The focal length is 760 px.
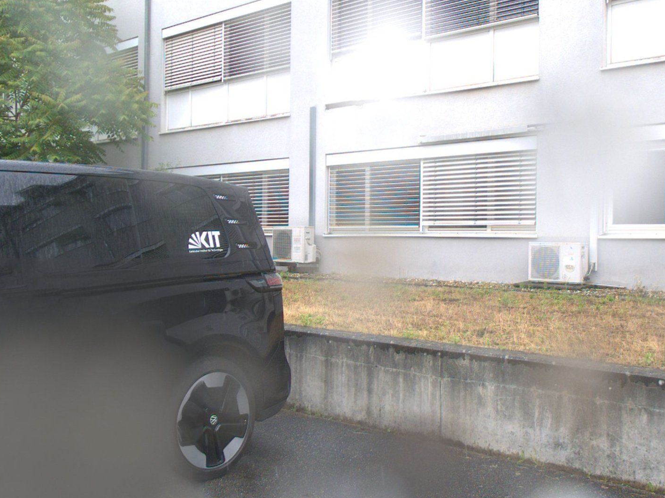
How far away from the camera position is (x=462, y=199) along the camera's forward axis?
1199 cm

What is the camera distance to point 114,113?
13.9 m

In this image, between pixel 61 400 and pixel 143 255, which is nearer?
pixel 61 400

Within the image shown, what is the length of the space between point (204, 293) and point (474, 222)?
7.69 metres

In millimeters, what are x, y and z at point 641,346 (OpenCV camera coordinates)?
(2240, 676, 5461)

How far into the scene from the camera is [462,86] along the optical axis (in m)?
12.1

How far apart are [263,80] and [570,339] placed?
10.8 m

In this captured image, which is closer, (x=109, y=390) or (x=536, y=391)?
(x=109, y=390)

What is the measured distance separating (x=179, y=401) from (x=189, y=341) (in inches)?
13.4

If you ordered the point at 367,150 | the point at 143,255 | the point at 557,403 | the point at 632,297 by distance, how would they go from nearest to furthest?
the point at 143,255, the point at 557,403, the point at 632,297, the point at 367,150

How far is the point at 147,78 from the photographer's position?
58.0 ft

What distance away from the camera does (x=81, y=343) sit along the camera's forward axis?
13.1 feet

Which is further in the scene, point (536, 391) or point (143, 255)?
point (536, 391)

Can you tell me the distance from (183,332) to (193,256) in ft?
1.53

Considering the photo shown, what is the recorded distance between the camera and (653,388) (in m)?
4.54

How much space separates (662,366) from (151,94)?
14945mm

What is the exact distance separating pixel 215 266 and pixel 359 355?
69.2 inches

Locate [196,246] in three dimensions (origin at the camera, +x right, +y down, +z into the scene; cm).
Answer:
(-86, -1, 481)

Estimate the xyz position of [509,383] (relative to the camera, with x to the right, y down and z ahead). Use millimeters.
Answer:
(1220, 887, 5222)

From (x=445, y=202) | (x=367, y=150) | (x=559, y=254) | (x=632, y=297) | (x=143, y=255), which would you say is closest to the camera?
(x=143, y=255)

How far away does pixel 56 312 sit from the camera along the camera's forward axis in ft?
13.1

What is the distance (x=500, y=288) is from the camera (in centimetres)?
1045

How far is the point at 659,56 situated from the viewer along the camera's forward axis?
392 inches
